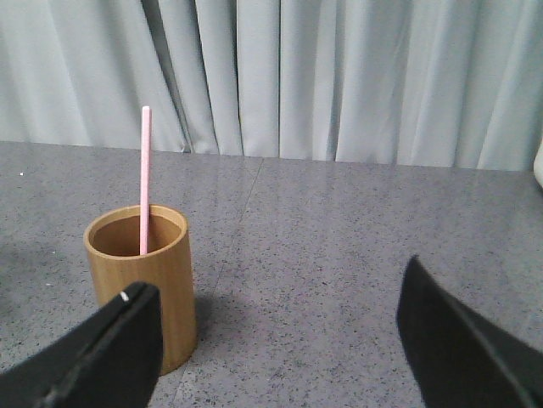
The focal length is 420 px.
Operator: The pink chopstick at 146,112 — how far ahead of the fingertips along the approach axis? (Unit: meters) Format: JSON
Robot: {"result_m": 0.275}
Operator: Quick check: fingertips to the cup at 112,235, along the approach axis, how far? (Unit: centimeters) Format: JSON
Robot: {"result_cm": 23.4}
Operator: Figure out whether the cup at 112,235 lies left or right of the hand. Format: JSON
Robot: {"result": "left"}
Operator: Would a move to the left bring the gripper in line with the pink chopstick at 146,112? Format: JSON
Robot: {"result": true}
